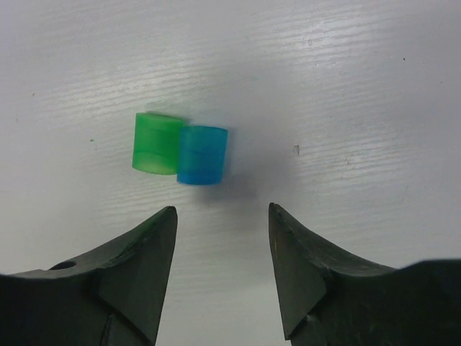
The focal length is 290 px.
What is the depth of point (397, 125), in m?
0.151
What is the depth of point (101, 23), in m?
0.149
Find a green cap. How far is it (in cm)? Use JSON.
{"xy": [155, 151], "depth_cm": 15.4}
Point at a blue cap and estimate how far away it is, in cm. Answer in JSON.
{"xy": [202, 143], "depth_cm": 15.2}
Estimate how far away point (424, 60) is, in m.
0.141
